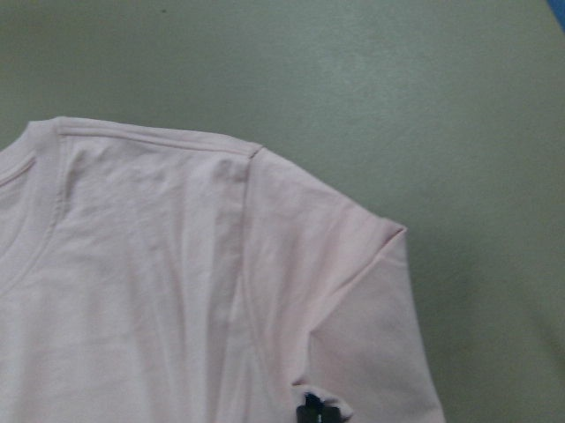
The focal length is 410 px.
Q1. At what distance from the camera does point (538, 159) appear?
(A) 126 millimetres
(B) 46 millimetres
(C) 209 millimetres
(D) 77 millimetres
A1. (C) 209 millimetres

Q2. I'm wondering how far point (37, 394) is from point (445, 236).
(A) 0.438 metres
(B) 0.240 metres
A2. (B) 0.240 metres

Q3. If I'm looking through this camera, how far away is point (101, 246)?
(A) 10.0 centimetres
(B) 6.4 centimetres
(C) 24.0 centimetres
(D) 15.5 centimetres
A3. (C) 24.0 centimetres

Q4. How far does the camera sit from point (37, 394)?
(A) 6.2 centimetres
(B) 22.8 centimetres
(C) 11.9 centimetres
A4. (B) 22.8 centimetres

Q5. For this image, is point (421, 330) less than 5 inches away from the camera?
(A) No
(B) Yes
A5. (A) No

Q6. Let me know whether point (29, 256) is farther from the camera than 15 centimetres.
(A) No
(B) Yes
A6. (B) Yes

